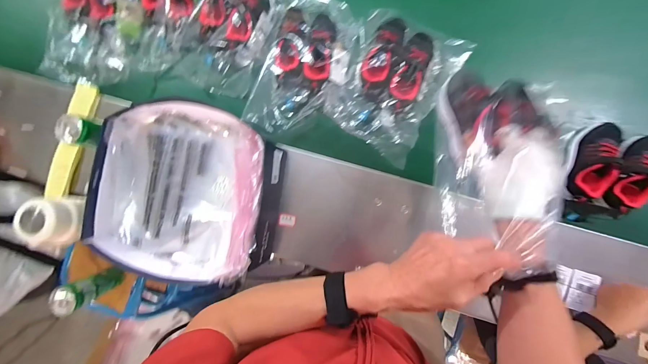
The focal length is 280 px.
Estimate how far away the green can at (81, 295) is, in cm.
66.2
